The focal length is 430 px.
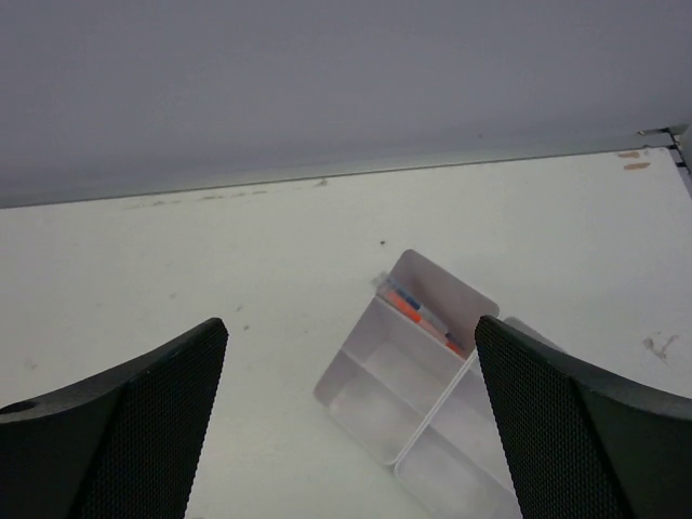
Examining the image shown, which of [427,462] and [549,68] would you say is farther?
[549,68]

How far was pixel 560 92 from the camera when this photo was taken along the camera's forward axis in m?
0.505

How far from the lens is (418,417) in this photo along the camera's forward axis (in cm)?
41.7

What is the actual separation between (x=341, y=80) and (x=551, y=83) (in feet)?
0.809

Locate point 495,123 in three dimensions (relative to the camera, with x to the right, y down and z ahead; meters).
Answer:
(0.182, -0.184, 0.547)

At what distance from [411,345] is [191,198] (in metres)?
0.383

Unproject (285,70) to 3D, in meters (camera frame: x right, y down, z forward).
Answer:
(-0.076, -0.216, 0.468)

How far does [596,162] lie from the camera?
0.541 m

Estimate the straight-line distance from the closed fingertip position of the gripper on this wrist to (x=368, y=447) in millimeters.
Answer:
298

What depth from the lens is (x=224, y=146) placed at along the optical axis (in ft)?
1.872

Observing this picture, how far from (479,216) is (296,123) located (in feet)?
0.842

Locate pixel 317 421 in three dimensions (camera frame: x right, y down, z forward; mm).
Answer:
(-38, 159, 435)

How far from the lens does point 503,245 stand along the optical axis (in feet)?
1.644

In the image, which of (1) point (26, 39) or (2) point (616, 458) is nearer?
(2) point (616, 458)

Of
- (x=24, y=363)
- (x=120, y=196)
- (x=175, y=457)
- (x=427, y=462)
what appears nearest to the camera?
(x=175, y=457)

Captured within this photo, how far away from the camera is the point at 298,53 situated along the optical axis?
451mm

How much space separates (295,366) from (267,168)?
289 mm

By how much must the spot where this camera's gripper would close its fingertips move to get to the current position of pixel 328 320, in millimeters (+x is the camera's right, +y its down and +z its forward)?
(-29, 44, 335)

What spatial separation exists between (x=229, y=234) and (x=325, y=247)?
13.1 cm

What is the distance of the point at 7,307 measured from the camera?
1.784 ft

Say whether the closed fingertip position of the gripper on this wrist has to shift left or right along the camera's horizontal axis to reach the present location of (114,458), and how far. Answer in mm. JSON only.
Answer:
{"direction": "left", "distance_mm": 44}

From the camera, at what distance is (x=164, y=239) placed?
0.564m

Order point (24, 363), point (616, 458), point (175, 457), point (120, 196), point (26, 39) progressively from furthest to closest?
point (120, 196), point (24, 363), point (26, 39), point (175, 457), point (616, 458)

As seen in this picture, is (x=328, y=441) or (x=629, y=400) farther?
(x=328, y=441)

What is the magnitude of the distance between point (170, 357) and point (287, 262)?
424 millimetres

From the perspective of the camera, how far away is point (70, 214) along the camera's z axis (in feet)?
1.985

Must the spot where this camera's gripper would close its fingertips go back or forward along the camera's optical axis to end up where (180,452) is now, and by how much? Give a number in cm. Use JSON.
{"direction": "back", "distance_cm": 4.0}
